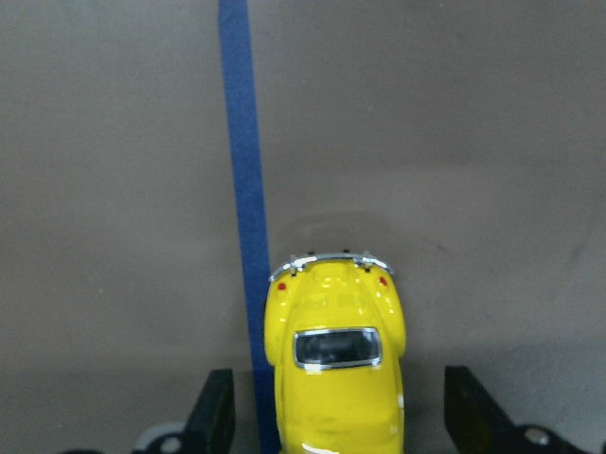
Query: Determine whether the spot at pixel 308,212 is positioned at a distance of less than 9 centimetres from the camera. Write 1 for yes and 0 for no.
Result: 0
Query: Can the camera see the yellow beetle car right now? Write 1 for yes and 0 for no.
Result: 1
